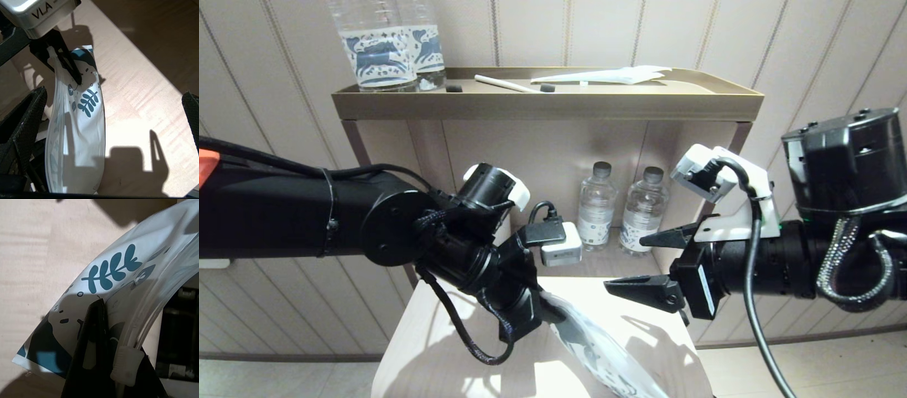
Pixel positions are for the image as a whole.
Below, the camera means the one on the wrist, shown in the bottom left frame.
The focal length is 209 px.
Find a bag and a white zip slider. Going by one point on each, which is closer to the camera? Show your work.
Bag: pixel (118, 266), depth ≈ 13.8 cm
White zip slider: pixel (125, 366), depth ≈ 7.4 cm
Depths: 7.4 < 13.8
Closer to the camera: white zip slider
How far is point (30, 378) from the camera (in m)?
0.20
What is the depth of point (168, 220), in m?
0.13
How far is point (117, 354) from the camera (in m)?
0.08
